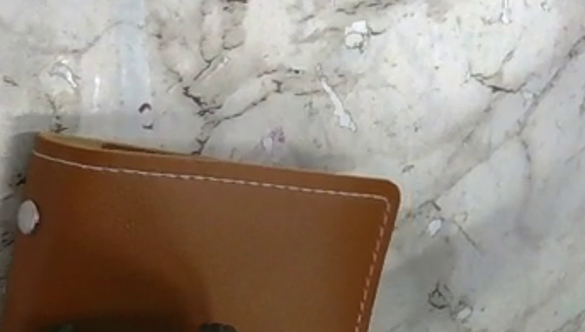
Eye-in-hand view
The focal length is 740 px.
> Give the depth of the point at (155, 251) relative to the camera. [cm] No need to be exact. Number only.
14
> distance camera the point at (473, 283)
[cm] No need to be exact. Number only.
26
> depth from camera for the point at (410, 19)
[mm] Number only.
200
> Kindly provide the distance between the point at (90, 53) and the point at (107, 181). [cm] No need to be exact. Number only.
3
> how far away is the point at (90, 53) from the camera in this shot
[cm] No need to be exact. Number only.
14
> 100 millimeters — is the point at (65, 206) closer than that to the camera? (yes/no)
no
